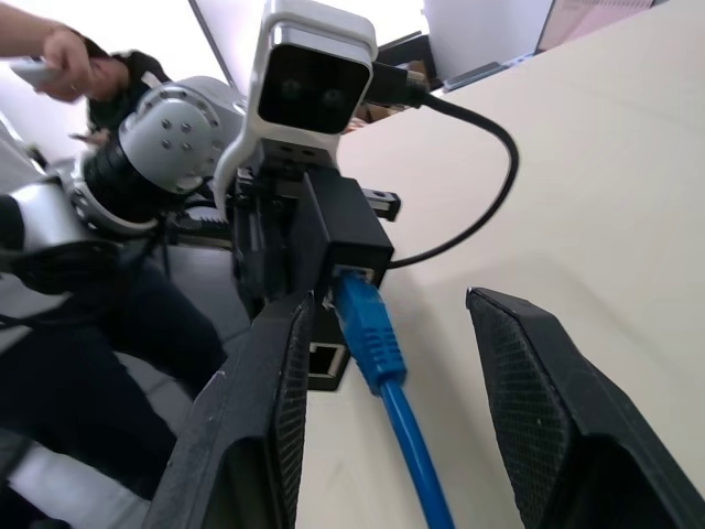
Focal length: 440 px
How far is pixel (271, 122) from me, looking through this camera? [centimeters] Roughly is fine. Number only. 17
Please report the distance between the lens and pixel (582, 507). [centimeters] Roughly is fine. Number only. 6
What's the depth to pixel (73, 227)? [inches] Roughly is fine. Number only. 11
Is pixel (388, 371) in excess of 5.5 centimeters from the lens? yep
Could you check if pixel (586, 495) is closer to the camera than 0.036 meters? nope
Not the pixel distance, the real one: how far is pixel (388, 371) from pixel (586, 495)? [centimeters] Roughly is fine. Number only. 5
